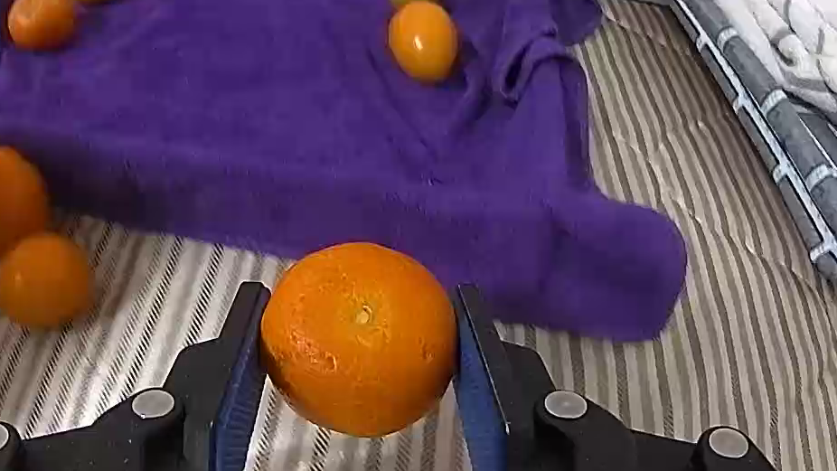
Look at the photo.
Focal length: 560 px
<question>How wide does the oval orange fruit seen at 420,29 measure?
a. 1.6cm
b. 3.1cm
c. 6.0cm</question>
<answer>b</answer>
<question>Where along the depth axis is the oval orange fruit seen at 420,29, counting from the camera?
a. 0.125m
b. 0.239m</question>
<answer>b</answer>
